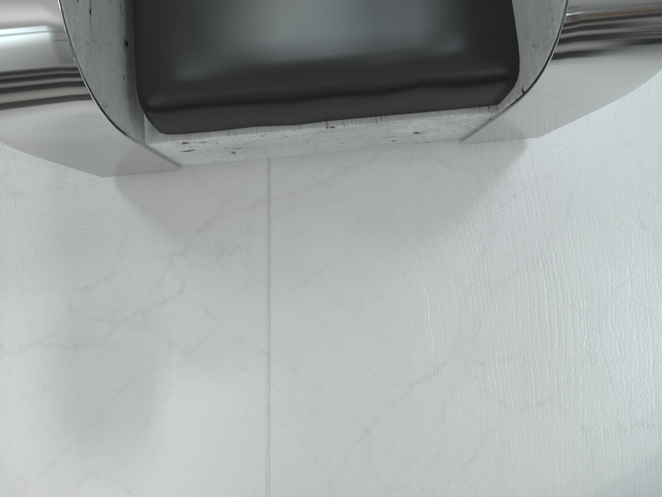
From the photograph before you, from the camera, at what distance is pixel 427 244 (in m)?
1.34

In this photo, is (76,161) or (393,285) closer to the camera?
(76,161)

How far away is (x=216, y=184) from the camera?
1327 mm

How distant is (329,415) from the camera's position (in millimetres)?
1335

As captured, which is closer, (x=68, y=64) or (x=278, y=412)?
(x=68, y=64)

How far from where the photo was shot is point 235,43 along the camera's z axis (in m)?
0.89

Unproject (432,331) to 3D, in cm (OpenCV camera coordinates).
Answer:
(19, 16, 134)

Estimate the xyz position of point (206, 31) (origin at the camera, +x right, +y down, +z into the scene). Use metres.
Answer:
(-0.16, -0.28, 0.89)

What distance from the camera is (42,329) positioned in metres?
1.32

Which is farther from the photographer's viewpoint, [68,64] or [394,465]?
[394,465]

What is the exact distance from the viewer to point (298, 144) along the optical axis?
1.15 m

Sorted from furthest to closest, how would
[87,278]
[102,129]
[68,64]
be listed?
1. [87,278]
2. [102,129]
3. [68,64]

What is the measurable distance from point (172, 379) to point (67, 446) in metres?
0.24

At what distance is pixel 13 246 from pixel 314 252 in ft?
1.89

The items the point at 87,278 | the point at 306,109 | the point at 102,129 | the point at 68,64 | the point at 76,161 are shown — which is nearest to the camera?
the point at 68,64

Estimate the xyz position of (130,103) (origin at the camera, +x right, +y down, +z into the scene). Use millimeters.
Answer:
(-273, -197, 939)

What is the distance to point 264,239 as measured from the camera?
1.33 metres

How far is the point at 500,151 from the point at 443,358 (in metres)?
0.41

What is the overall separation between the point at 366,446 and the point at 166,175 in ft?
2.09

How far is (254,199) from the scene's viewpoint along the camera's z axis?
1328 millimetres

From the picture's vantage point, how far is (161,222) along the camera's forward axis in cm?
132

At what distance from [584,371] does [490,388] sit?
181 millimetres

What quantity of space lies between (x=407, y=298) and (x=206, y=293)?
0.38m
